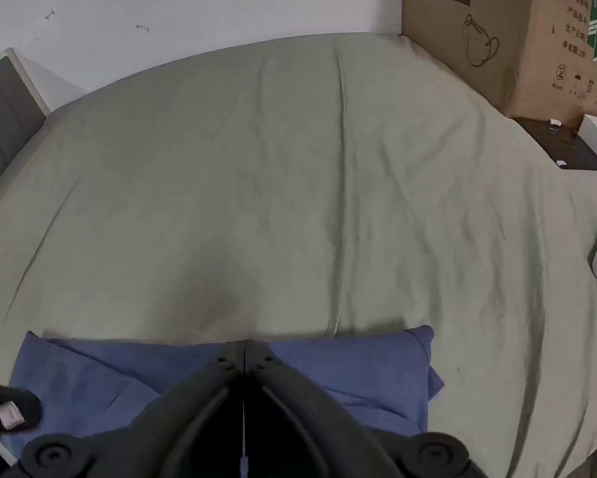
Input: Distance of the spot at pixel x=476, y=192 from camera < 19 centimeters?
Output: No.
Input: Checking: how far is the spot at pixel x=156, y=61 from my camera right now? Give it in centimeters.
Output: 77.3 centimeters.
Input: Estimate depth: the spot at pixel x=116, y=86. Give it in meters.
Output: 0.730 meters.
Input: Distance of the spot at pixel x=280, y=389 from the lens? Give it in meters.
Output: 0.074 meters.
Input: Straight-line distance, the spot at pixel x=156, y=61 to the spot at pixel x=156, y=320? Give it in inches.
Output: 38.5 inches.
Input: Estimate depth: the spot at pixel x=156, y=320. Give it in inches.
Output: 9.9 inches.
